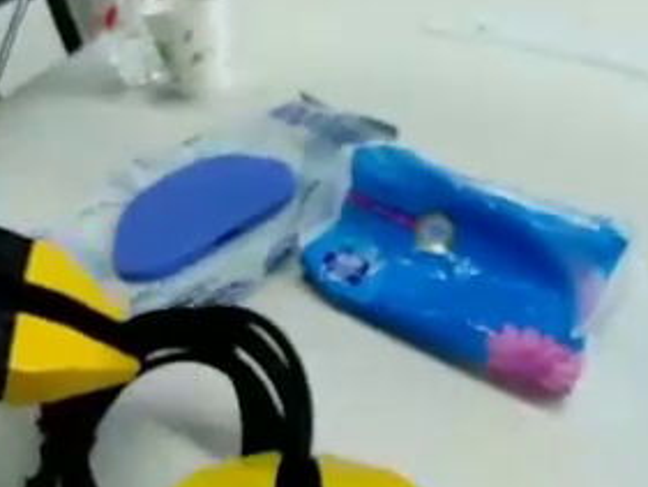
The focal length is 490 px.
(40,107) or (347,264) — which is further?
(40,107)

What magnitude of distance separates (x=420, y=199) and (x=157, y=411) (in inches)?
5.76

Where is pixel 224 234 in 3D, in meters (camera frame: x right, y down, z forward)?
(-0.050, -0.005, 0.245)

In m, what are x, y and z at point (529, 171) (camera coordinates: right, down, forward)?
(0.120, -0.041, 0.266)

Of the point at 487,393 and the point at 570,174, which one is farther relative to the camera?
the point at 570,174

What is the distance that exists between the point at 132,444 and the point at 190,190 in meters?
0.149

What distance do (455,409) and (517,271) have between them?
6.4cm

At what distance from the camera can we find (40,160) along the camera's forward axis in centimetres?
35.9

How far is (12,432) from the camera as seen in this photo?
0.178 metres

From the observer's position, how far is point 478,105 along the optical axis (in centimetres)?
32.7

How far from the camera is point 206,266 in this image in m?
0.235

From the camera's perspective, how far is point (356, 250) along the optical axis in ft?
0.734

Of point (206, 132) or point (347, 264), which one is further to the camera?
point (206, 132)

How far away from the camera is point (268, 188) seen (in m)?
0.266

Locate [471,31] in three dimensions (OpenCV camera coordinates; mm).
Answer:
(148, -207, 433)

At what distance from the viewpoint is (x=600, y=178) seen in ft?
0.836

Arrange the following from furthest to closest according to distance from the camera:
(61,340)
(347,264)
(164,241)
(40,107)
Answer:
(40,107)
(164,241)
(347,264)
(61,340)

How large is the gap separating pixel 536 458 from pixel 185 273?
0.582 feet

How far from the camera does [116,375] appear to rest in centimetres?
14.5

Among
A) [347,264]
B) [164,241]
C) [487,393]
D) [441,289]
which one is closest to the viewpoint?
[487,393]

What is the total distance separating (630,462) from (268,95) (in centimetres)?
34.2

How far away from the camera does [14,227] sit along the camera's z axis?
29.2 centimetres

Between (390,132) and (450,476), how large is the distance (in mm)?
180
